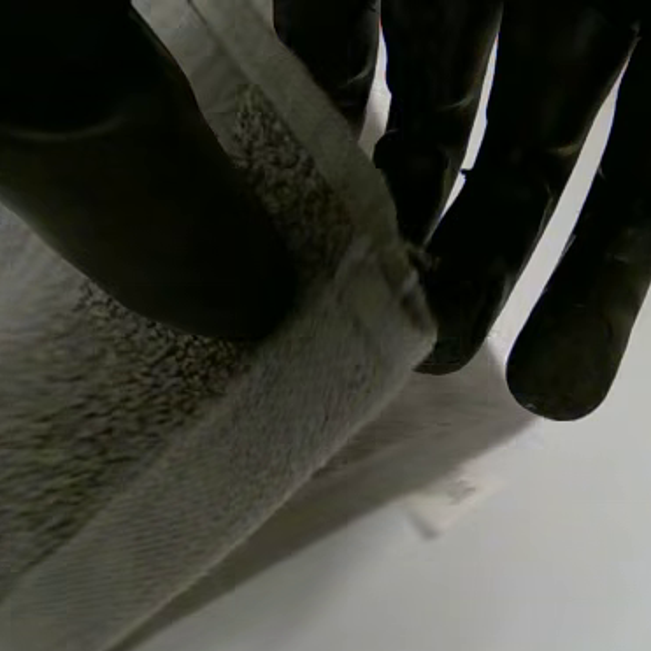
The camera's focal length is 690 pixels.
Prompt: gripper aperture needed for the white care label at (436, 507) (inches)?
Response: Close to 0.7 inches.

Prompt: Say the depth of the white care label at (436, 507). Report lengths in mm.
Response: Close to 286 millimeters.

